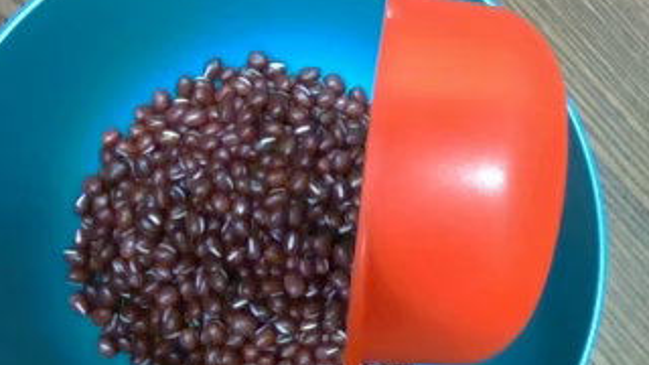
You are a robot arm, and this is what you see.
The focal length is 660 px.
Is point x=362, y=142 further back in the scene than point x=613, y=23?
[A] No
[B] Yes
[A] No

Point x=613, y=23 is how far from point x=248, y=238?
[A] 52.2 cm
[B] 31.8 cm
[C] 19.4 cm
[C] 19.4 cm

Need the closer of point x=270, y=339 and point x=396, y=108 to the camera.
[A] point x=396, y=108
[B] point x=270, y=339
[A] point x=396, y=108

